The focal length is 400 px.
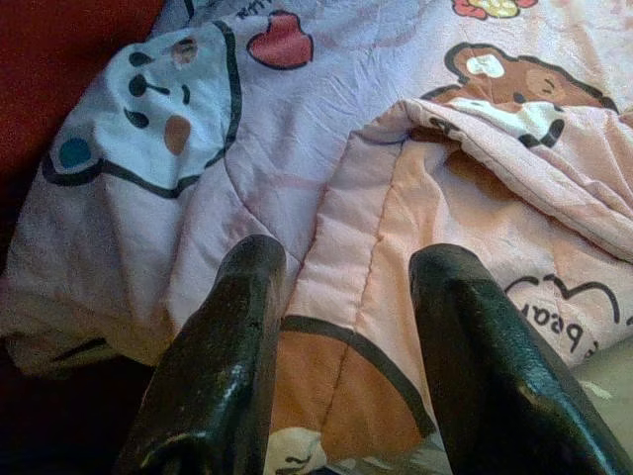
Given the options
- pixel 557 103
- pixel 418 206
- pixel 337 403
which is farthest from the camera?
pixel 557 103

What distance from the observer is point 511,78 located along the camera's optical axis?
16.22 inches

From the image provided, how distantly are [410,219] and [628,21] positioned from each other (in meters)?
0.453

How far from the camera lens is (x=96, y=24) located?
33.6 centimetres

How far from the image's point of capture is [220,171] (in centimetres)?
31.9

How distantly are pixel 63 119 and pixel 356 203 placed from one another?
257mm

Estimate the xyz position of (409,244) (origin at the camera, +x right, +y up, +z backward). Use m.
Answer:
(0.065, -0.006, -0.274)

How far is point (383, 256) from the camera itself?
0.898 ft

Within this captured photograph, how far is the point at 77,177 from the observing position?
1.004 feet

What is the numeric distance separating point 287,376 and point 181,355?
202mm

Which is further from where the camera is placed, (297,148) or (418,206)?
(297,148)

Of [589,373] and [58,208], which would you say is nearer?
[589,373]

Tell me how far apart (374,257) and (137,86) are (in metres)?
0.249

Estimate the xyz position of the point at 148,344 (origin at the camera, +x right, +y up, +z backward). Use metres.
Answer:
(-0.118, -0.076, -0.280)

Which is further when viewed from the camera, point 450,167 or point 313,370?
point 450,167

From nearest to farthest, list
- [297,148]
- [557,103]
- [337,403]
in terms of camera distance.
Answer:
[337,403] → [297,148] → [557,103]

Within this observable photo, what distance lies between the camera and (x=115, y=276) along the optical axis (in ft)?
0.942

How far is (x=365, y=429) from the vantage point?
239 mm

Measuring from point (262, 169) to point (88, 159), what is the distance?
13.4 centimetres

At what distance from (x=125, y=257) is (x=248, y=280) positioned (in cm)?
24.1

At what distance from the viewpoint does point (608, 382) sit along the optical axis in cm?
27.0

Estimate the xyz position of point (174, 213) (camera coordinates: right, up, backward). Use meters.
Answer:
(-0.106, 0.018, -0.299)

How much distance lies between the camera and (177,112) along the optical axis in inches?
13.52
